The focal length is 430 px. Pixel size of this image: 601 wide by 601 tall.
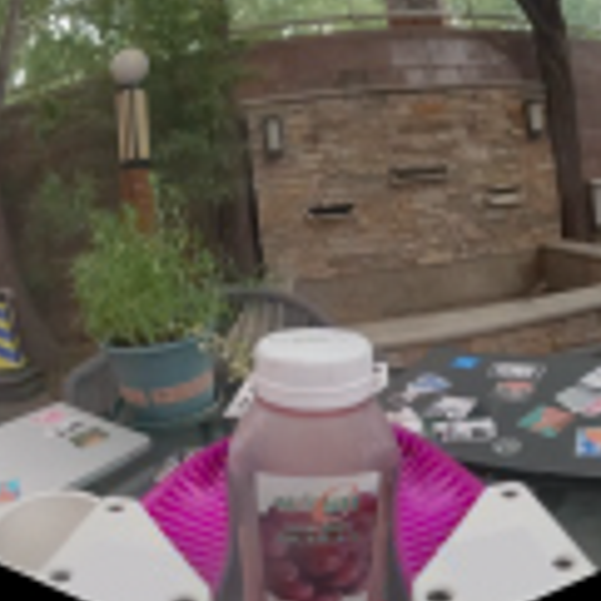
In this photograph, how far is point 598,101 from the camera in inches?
99.82

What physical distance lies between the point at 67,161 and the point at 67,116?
301mm

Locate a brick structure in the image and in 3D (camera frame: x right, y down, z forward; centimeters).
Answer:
[399, 181], at (70.1, -83.4, 292.6)

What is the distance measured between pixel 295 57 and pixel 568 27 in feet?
7.354

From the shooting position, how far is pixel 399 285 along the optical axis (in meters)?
3.046

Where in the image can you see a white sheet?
(12, 459)

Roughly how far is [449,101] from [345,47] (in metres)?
0.864

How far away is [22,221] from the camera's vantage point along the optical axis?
7.994 feet

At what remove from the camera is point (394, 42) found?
8.839 feet

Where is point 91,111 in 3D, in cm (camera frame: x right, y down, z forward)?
(-134.1, -116.6, 233.8)

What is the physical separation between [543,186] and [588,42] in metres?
1.338

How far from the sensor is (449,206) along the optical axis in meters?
2.967

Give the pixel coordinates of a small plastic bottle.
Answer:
(315, 504)

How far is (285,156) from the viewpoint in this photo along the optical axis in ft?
9.387

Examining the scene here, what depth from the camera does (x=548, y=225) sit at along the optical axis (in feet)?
9.786

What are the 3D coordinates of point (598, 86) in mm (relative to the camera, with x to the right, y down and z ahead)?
(2375, -1635, 2508)

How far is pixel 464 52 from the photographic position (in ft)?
8.898

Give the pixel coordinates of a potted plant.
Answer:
[151,295]
